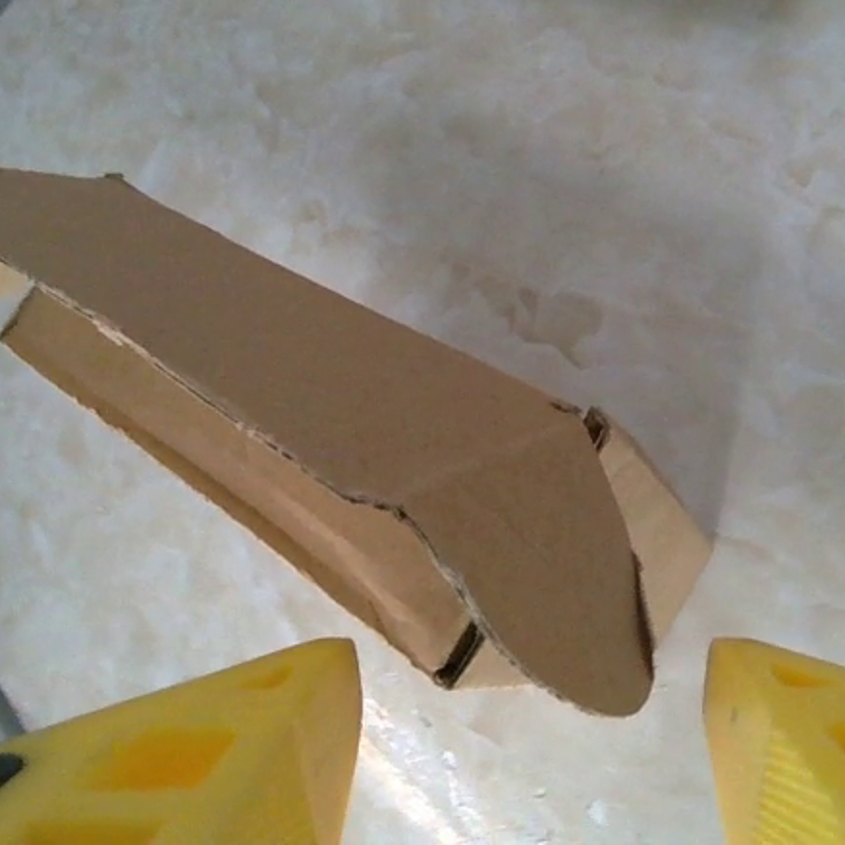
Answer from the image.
the box near [483, 517] lateral offset from the gripper axis: left: 0.7 cm
Cam-frame gripper up/down to face the box near [483, 517]: up
the box near [483, 517] camera depth: 10.0 cm
